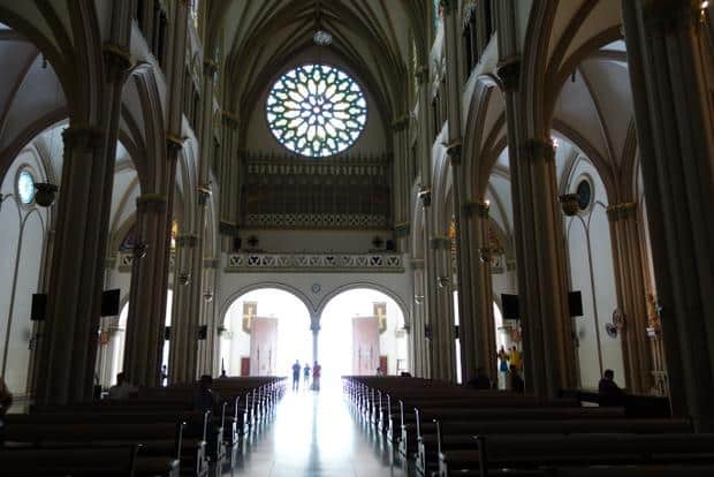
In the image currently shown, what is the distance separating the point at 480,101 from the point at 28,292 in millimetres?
17270

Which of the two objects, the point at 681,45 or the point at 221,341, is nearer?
the point at 681,45

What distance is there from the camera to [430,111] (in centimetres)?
2455

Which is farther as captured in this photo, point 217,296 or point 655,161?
point 217,296

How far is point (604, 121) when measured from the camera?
1995 cm

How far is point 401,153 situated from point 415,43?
7.39 meters

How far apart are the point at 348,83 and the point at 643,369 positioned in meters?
23.6

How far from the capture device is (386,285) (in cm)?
3056

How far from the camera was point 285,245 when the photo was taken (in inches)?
1299

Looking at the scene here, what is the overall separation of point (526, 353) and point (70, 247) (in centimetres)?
888

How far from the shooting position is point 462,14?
18953 mm

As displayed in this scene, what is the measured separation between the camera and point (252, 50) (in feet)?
105

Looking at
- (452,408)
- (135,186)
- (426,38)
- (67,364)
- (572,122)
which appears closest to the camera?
(452,408)

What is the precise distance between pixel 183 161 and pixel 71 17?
32.0 feet

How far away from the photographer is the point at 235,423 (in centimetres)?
1001

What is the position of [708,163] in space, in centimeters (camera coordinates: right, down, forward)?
(413, -88, 728)

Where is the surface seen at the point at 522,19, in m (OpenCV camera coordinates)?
(3.56, -4.72, 13.35)

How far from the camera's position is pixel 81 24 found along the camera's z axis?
454 inches

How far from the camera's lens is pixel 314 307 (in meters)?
30.0

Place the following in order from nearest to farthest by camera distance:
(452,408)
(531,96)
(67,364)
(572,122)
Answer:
(452,408) → (67,364) → (531,96) → (572,122)

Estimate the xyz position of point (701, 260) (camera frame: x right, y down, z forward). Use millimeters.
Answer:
(3961, 258, 7125)

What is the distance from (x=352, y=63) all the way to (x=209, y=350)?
18498mm

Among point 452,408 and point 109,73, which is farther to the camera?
point 109,73
